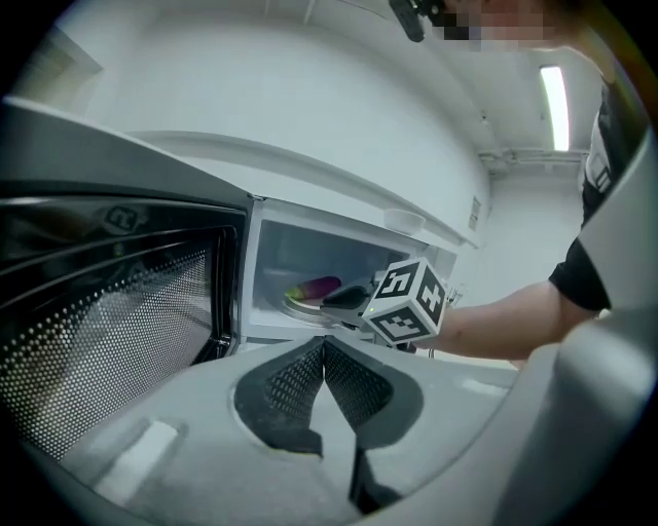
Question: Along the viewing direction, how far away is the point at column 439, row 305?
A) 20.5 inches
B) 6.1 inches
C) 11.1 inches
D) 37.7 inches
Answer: B

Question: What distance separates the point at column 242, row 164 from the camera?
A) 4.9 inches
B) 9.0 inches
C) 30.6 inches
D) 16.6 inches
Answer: C

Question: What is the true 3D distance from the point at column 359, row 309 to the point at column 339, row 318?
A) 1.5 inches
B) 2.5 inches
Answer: A

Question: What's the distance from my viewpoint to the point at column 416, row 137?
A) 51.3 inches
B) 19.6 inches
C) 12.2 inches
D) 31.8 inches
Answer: A

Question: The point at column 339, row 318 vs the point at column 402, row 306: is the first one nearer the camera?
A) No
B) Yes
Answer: A

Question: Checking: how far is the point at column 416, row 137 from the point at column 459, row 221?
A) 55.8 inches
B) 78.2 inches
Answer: A

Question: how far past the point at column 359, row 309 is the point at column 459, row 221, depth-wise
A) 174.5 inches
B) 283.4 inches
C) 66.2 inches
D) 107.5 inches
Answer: C

